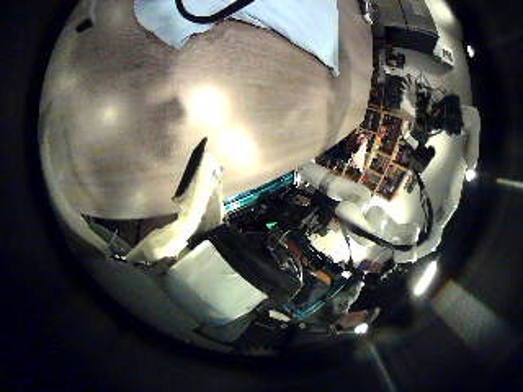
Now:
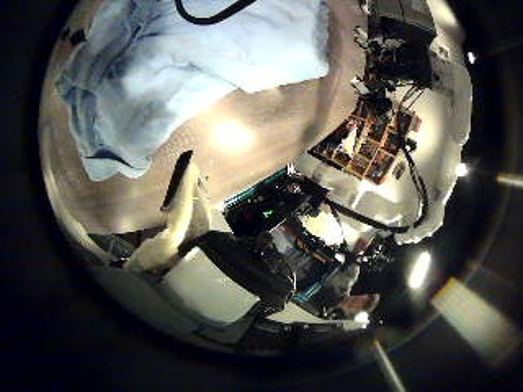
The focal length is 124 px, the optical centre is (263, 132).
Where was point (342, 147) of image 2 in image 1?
[353, 162]
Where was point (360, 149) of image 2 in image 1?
[371, 163]
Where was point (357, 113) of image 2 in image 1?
[366, 126]
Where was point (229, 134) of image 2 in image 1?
[239, 128]
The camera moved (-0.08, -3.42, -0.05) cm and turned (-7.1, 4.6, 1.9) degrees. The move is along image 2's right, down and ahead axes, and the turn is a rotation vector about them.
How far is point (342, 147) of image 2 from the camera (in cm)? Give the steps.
Same point in image 1: (353, 162)
Lens distortion: too large to triangulate
Depth by eye ≈ 150.9 cm
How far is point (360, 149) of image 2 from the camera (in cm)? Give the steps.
Same point in image 1: (371, 163)
Lens distortion: too large to triangulate
Depth by eye ≈ 200.6 cm
